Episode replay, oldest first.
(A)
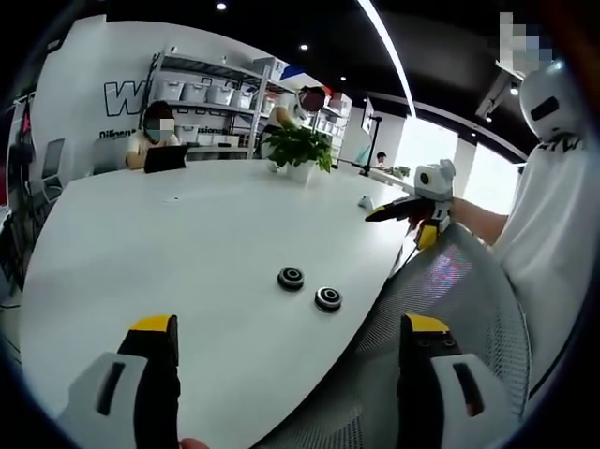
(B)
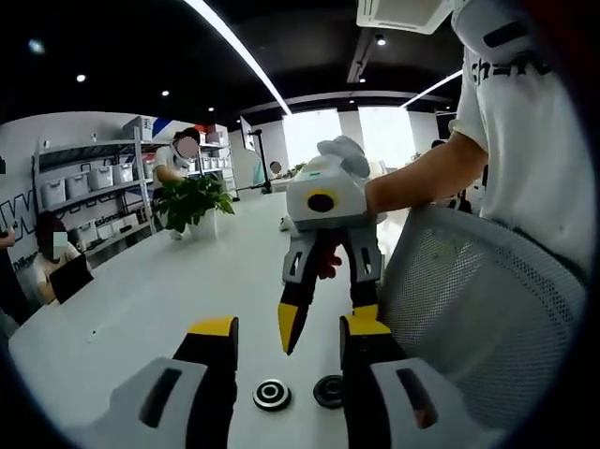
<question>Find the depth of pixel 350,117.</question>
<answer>Somewhere near 5102 mm.</answer>
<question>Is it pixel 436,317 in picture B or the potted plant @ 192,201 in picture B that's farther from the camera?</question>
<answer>Looks like the potted plant @ 192,201 in picture B.</answer>
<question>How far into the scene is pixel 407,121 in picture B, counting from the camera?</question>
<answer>Roughly 4834 mm.</answer>
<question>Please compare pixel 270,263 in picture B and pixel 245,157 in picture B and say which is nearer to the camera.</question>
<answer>Pixel 270,263 in picture B, I think.</answer>
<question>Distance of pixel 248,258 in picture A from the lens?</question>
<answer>Its depth is about 363 mm.</answer>
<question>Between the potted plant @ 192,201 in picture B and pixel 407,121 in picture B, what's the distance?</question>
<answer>roughly 6558 mm</answer>
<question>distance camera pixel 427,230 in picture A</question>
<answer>About 267 mm from the camera.</answer>
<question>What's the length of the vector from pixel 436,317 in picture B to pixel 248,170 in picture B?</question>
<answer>roughly 5838 mm</answer>
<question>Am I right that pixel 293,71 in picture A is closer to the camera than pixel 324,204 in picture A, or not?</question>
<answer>No</answer>
